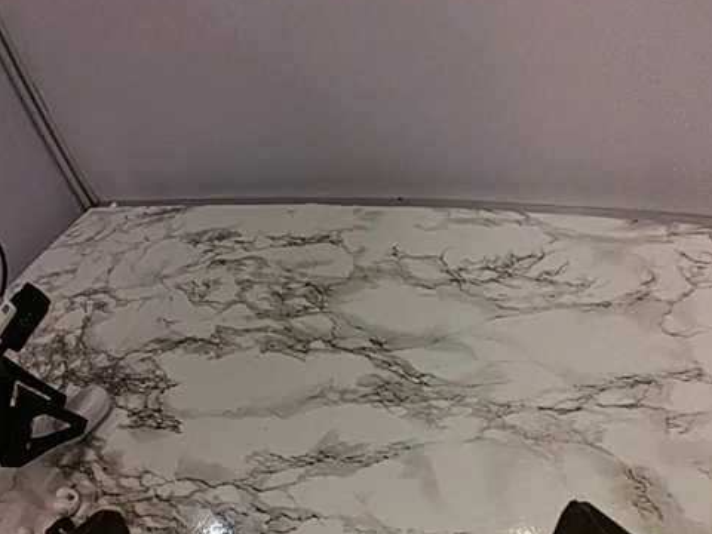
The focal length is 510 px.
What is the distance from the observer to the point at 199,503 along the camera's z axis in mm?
330

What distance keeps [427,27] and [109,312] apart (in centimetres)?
47.2

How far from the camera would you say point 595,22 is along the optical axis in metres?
0.372

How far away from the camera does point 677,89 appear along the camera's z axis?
1.220 ft

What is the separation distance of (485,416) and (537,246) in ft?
0.600

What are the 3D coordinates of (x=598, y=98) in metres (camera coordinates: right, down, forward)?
(0.221, -0.154, 0.415)

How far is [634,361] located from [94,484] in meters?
0.434

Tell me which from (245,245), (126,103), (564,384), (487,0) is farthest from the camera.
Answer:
(126,103)

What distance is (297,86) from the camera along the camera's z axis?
550mm

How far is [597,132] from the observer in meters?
0.437

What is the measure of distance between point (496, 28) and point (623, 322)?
0.274 metres

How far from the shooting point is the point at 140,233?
70.2cm

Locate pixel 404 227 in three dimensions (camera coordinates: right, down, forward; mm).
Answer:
(50, -41, 527)

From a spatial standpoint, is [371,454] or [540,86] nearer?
[371,454]

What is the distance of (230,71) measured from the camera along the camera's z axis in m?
0.575

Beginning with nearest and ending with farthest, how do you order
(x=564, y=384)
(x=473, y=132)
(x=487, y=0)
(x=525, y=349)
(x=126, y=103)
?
1. (x=564, y=384)
2. (x=525, y=349)
3. (x=487, y=0)
4. (x=473, y=132)
5. (x=126, y=103)

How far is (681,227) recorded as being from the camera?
1.342 ft

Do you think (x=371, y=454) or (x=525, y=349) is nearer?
(x=371, y=454)

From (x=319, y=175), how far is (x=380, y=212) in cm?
11.1

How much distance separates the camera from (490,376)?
1.160ft

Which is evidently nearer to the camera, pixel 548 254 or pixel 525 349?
pixel 525 349

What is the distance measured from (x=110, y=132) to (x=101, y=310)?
339mm

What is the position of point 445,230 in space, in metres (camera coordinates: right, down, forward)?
(0.089, -0.036, 0.501)
